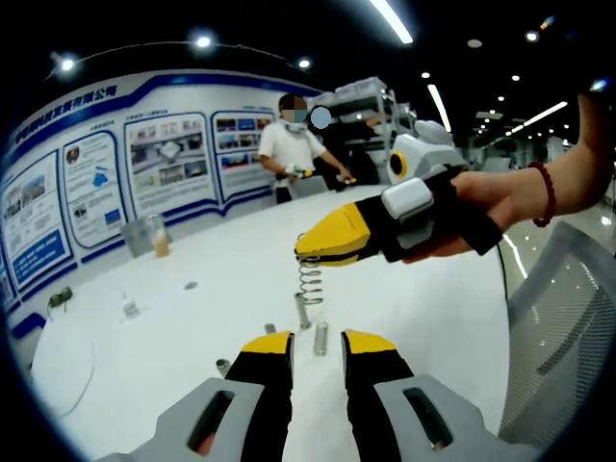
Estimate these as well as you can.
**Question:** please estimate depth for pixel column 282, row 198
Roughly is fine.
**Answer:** approx. 157 centimeters

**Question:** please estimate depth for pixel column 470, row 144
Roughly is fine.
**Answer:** approx. 413 centimeters

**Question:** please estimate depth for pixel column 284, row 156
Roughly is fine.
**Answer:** approx. 152 centimeters

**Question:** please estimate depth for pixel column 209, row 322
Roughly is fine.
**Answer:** approx. 29 centimeters

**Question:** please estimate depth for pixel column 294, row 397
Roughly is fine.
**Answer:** approx. 17 centimeters

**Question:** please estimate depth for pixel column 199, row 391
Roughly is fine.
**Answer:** approx. 5 centimeters

